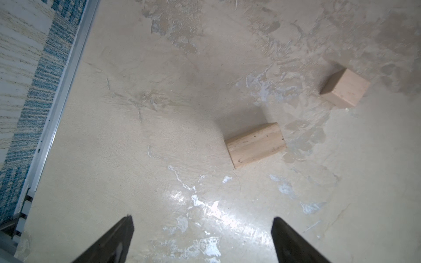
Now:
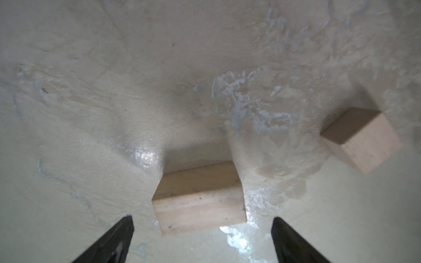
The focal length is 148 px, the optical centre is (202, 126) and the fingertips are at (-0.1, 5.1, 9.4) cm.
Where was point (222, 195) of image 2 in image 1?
[267, 132]
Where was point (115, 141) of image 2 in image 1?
[194, 124]
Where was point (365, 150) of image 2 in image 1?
[347, 91]
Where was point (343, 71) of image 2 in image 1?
[319, 56]
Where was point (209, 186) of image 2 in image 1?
[258, 129]
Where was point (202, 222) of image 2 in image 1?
[259, 153]
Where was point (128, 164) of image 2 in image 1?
[202, 138]
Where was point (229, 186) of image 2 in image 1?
[270, 125]
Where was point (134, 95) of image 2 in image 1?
[203, 95]
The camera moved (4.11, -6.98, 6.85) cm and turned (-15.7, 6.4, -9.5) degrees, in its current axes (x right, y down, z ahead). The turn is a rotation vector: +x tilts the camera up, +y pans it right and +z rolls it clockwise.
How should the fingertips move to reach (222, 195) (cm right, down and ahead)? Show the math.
Match in image 1: (267, 132)
Lens distortion: small
Corrected for the turn = (267, 132) rotated by (15.7, -6.4, 9.5) degrees = (251, 101)
Shift in y = 101 − 195 = -94 px
Pixels from centre = 101 − 126 = -25 px
Depth = (focal length × move down − pixels from centre × move ahead) ÷ shift = (148 × (-6.98) − (-25) × 6.85) ÷ (-94) = (-1033.04 − (-171.25)) ÷ (-94) = -861.79 ÷ (-94) = 9.2 cm
Right of the camera ≈ 1.2 cm
Down from the camera ≈ 4.0 cm
Offset = (right, down, depth) − fingertips = (1.2, 4.0, 9.2) − (-0.1, 5.1, 9.4) = (1.3, -1.1, -0.2) cm
Between the fingers? maybe
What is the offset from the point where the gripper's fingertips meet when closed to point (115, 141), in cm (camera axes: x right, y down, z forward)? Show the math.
Match in image 1: (194, 124)
Lens distortion: small
Corrected for the turn = (194, 124) rotated by (15.7, -6.4, 9.5) degrees = (180, 79)
Shift in x = 180 − 115 = 65 px
Pixels from centre = 180 − 202 = -22 px
Depth = (focal length × move right − pixels from centre × move ahead) ÷ shift = (148 × 4.11 − (-22) × 6.85) ÷ 65 = (608.28 − (-150.7)) ÷ 65 = 758.98 ÷ 65 = 11.7 cm
Right of the camera = (x − centre x) × depth ÷ focal length = (115 − 202) × 11.7 ÷ 148 = -6.9 cm
Down from the camera = (y − centre y) × depth ÷ focal length = (141 − 126) × 11.7 ÷ 148 = 1.2 cm
Offset = (right, down, depth) − fingertips = (-6.9, 1.2, 11.7) − (-0.1, 5.1, 9.4) = (-6.8, -3.9, 2.3) cm
Between the fingers? no
